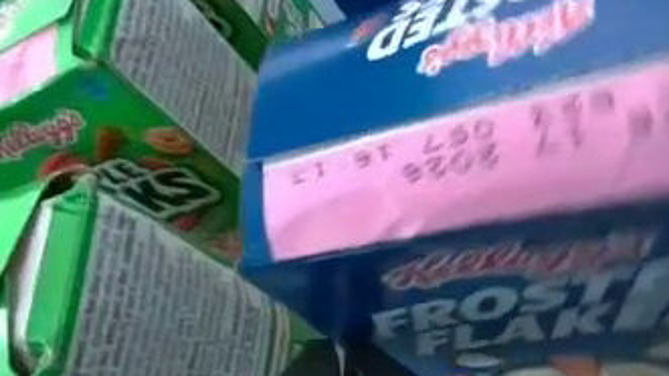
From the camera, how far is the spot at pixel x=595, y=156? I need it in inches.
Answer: Around 2.6 inches.
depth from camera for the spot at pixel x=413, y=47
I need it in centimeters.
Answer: Close to 8.2 centimeters.
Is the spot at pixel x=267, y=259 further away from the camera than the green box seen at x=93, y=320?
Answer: No
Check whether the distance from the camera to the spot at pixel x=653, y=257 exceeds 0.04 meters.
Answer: Yes
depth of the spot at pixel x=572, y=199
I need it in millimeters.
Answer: About 68 millimeters from the camera.
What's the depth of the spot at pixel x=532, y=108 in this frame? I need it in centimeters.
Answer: 7.1 centimeters.
